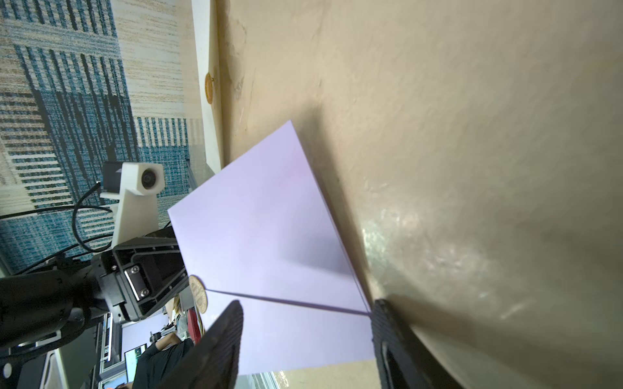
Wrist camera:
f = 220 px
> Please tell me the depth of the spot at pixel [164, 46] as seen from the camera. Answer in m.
~0.477 meters
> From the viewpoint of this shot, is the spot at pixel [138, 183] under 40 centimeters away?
Yes
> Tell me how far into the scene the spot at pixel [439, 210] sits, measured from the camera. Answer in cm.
~7.0 centimeters
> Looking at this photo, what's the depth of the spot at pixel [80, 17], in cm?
~39.7 centimeters
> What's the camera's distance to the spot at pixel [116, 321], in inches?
~7.6 inches
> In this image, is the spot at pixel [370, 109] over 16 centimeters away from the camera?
No
